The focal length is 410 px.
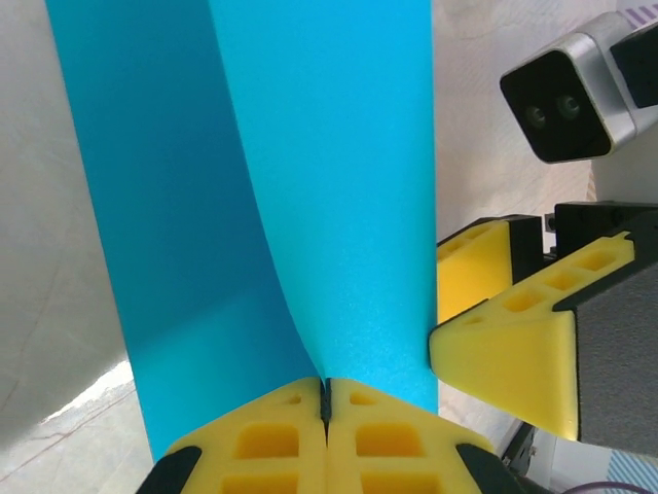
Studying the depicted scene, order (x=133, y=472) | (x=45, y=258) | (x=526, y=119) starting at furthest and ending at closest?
1. (x=526, y=119)
2. (x=133, y=472)
3. (x=45, y=258)

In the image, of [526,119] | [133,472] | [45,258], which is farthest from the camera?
[526,119]

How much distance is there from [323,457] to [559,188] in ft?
1.363

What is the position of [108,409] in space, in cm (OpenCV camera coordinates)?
(-5.2, 3.9, 9.6)

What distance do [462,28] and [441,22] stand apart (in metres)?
0.022

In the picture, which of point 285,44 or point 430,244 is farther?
point 430,244

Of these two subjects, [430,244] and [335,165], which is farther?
[430,244]

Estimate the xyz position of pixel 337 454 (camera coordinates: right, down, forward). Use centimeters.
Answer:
(0.2, 3.1, 6.0)

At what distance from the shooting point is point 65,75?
3.07 inches

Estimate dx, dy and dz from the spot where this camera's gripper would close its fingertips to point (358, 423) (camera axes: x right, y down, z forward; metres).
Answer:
(0.005, -0.005, -0.024)

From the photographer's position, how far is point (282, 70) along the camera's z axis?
0.298ft

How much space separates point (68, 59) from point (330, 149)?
0.057 metres

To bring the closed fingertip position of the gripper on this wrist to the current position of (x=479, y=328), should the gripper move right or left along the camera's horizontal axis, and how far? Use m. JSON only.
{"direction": "right", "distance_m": 0.042}

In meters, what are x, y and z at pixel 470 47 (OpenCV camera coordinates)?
(0.074, -0.101, 0.201)

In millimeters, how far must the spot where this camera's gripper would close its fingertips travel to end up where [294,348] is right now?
18

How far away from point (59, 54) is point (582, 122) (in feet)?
0.500

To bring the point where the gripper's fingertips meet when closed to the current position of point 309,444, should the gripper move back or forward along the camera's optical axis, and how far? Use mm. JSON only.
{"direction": "back", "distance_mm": 30}

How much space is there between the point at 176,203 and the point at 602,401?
0.379ft

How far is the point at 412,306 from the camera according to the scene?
0.388 feet

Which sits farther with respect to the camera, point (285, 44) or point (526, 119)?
point (526, 119)

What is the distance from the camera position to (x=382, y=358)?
0.376ft

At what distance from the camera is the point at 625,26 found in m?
0.123

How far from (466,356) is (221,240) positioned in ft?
0.245

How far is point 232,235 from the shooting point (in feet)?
0.321

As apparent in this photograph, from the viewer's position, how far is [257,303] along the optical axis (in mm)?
103

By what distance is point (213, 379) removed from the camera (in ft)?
0.350

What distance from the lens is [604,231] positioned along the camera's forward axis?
0.146m
